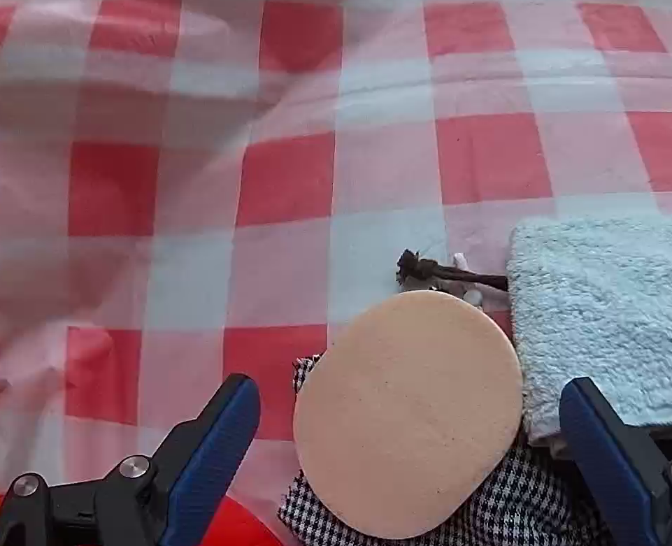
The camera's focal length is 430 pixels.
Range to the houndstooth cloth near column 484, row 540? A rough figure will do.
Depth: 12 cm.
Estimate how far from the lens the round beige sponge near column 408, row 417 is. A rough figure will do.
I'd say 15 cm.
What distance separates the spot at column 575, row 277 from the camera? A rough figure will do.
14 cm.
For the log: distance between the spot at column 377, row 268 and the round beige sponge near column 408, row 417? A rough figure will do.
Just about 8 cm.
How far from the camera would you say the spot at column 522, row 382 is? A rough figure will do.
The camera is 13 cm from the spot at column 522, row 382.
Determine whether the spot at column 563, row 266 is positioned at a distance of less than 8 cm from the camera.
no
